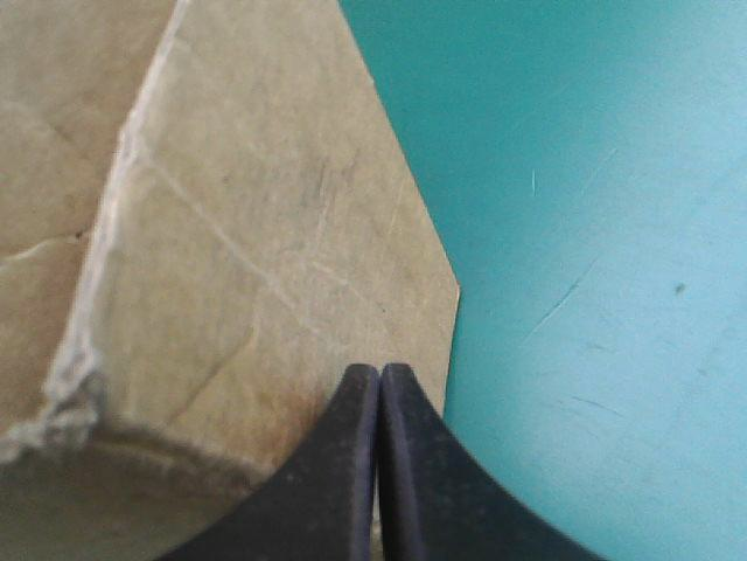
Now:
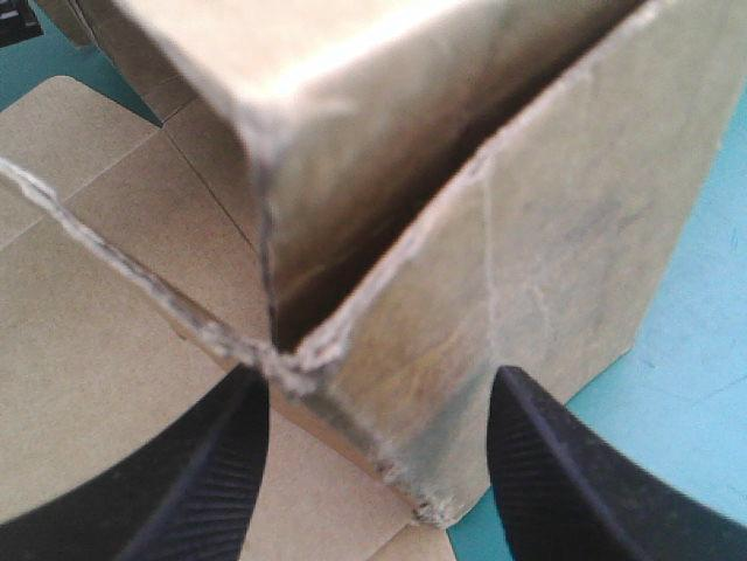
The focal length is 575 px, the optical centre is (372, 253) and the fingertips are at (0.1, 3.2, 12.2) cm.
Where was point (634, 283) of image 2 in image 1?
[408, 229]
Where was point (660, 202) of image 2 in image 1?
[364, 146]
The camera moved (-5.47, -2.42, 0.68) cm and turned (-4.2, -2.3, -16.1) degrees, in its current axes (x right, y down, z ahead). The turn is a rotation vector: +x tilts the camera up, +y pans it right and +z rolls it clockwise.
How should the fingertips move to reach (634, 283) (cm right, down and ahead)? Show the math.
Same point in image 1: (408, 229)
Lens distortion: small
Without the rotation = (408, 229) rotated by (4.2, 2.3, 16.1) degrees = (442, 201)
Parallax in x = 442 - 634 = -192 px
Pixels from centre = 442 - 372 = 70 px
Depth = (focal length · move right - pixels from centre · move ahead) / parallax = (575 · (-5.47) - 70 · 0.68) / (-192) = (-3145.25 - 47.6) / (-192) = -3192.85 / (-192) = 16.6 cm
Right of the camera = (x - centre x) · depth / focal length = (634 - 372) · 16.6 / 575 = 7.6 cm
Down from the camera = (y - centre y) · depth / focal length = (283 - 253) · 16.6 / 575 = 0.9 cm
Offset = (right, down, depth) - fingertips = (7.6, 0.9, 16.6) - (0.1, 3.2, 12.2) = (7.5, -2.3, 4.4) cm
Between the fingers? no
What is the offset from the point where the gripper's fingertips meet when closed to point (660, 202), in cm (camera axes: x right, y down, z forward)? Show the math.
Same point in image 1: (364, 146)
Lens distortion: small
Without the rotation = (364, 146) rotated by (4.2, 2.3, 16.1) degrees = (423, 107)
Parallax in x = 423 - 660 = -237 px
Pixels from centre = 423 - 372 = 51 px
Depth = (focal length · move right - pixels from centre · move ahead) / parallax = (575 · (-5.47) - 51 · 0.68) / (-237) = (-3145.25 - 34.68) / (-237) = -3179.93 / (-237) = 13.4 cm
Right of the camera = (x - centre x) · depth / focal length = (660 - 372) · 13.4 / 575 = 6.7 cm
Down from the camera = (y - centre y) · depth / focal length = (202 - 253) · 13.4 / 575 = -1.2 cm
Offset = (right, down, depth) - fingertips = (6.7, -1.2, 13.4) - (0.1, 3.2, 12.2) = (6.6, -4.4, 1.2) cm
Between the fingers? no
